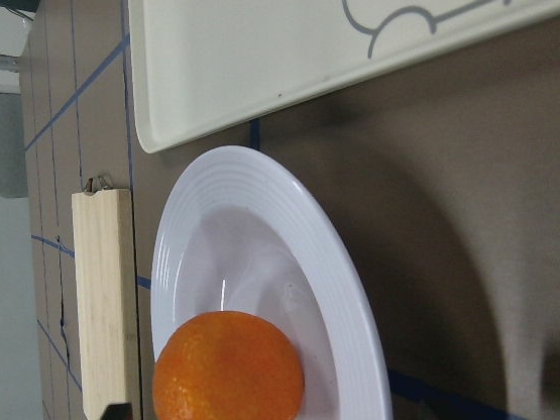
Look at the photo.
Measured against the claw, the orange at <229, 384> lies left.
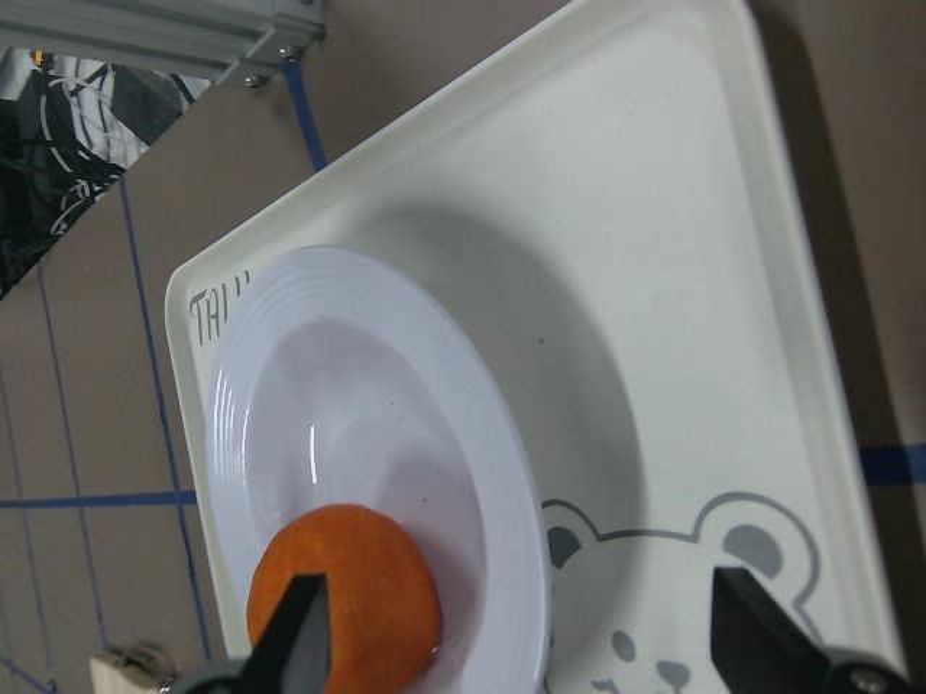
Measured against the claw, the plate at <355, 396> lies left.
